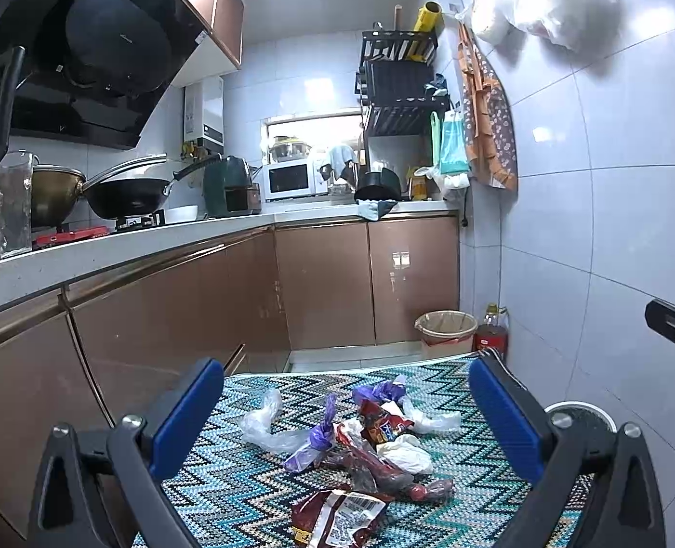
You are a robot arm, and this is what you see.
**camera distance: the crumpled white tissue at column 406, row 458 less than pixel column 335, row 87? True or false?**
true

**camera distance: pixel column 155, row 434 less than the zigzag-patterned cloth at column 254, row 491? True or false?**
true

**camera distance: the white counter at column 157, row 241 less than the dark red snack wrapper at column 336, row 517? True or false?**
false

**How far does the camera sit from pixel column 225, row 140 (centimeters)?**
182.8 centimeters

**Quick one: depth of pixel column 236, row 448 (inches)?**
15.0 inches

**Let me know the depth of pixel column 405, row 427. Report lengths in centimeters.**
36.3 centimeters

